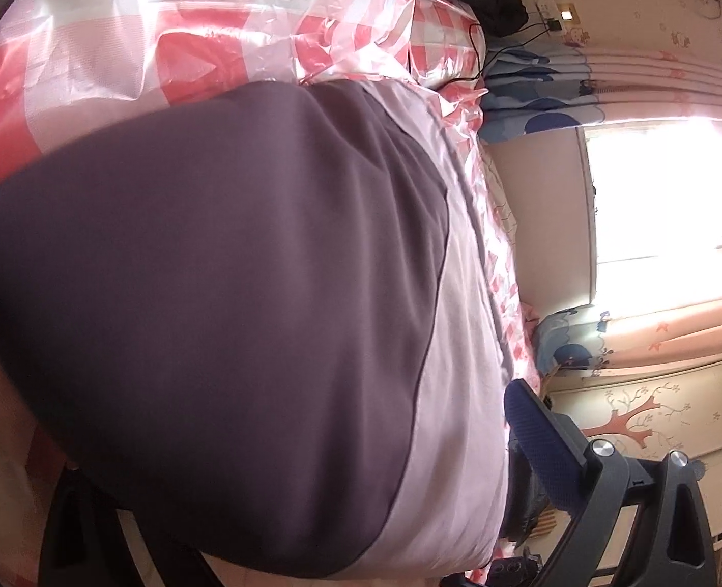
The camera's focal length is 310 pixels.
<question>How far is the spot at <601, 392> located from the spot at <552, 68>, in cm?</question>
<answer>They're about 191.9 cm apart.</answer>
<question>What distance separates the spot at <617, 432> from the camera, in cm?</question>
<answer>I'd estimate 130.0 cm.</answer>
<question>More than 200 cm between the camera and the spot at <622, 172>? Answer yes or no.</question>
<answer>No.</answer>
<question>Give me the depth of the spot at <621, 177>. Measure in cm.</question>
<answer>99.6 cm.</answer>
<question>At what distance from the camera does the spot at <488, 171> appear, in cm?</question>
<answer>I'd estimate 93.7 cm.</answer>
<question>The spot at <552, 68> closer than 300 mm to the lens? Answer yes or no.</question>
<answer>No.</answer>
